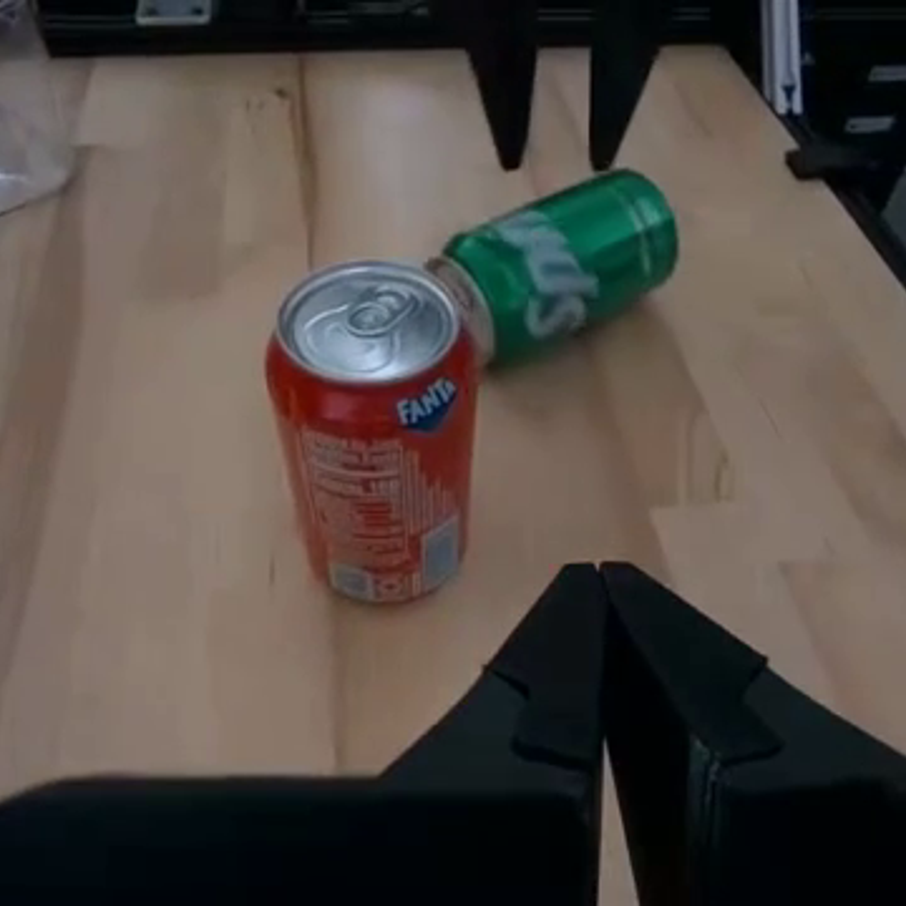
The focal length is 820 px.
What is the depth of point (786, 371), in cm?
42.1
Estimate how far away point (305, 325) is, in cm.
23.4
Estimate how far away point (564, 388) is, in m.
0.402
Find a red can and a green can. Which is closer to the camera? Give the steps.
Red can: at (371, 351), depth ≈ 22.7 cm
Green can: at (544, 273), depth ≈ 36.7 cm
Comparison: 22.7 < 36.7
Closer to the camera: red can
